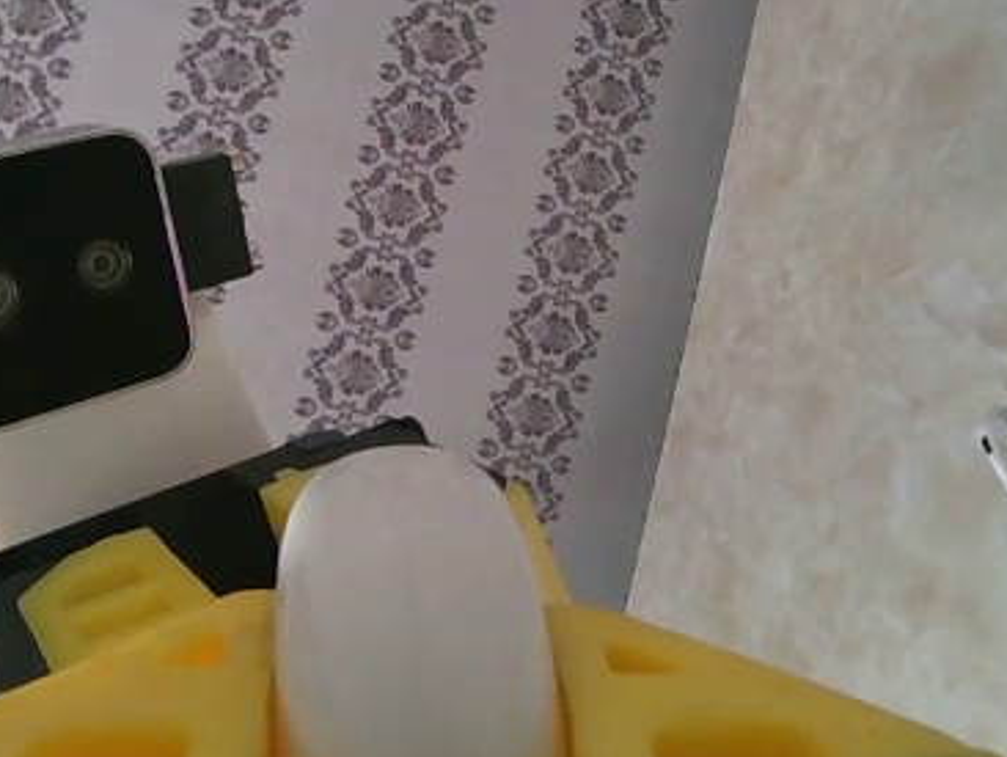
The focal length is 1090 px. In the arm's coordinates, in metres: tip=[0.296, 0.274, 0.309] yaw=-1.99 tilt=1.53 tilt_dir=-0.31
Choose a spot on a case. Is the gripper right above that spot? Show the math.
Case: at (408, 664)
Where the gripper would land: right of the picture
Error right in the picture ~ 0.016 m (measured in the arm's xy plane; from this camera angle, the point appears left of the landing spot)
Error up in the picture ~ -0.013 m
Picture right, in the arm's axes = (cos(yaw), sin(yaw)) = (cos(-1.99), sin(-1.99)) = (-0.407, -0.913)
Picture up, in the arm's axes = (-sin(yaw), cos(yaw)) = (0.913, -0.407)
Move = error right * picture right + error up * picture up = 0.016 * (-0.407, -0.913) + (-0.013) * (0.913, -0.407) = (-0.018, -0.009) m
Target = tip + move = (0.296, 0.274) + (-0.018, -0.009) = (0.278, 0.265) m
Distance to move = sqrt((-0.018)**2 + (-0.009)**2) = 0.02012 m
Lined up (within 0.02 m)? 0.02012 >= 0.02, so no
